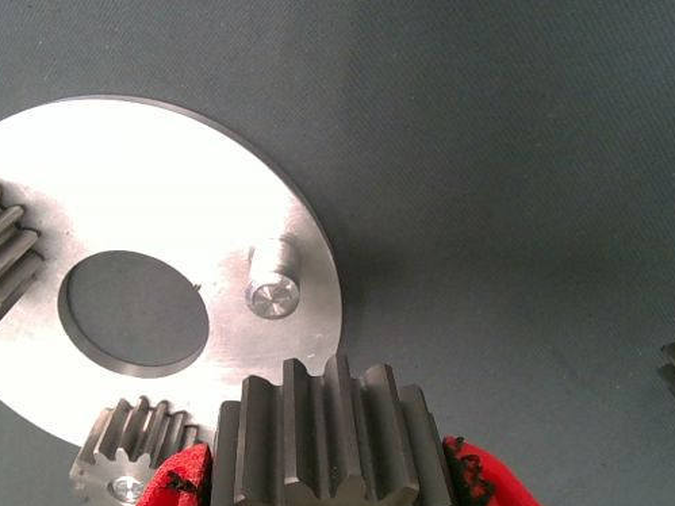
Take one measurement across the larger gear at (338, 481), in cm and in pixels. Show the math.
True size ≈ 3.7 cm
Edge pixels: (213, 478), (450, 484)
Apparent size = sqrt((450 - 213)^2 + (484 - 478)^2) = 237 px
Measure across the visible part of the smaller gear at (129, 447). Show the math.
True size ≈ 4.1 cm
Edge pixels: (83, 499), (168, 406)
Apparent size = sqrt((168 - 83)^2 + (499 - 406)^2) = 126 px
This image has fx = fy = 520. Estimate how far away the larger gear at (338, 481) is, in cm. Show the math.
Distance from the camera = focal length * true size / apparent size = 520 * 3.7 / 237 = 8.1 cm
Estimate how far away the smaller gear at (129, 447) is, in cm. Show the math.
Distance from the camera = focal length * true size / apparent size = 520 * 4.1 / 126 = 16.9 cm
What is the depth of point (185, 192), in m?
0.143
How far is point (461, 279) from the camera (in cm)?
16.3
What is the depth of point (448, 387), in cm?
18.7
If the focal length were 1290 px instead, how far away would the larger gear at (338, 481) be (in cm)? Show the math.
Distance from the camera = focal length * true size / apparent size = 1290 * 3.7 / 237 = 20.1 cm
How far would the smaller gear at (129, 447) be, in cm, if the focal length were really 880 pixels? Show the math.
Distance from the camera = focal length * true size / apparent size = 880 * 4.1 / 126 = 28.6 cm
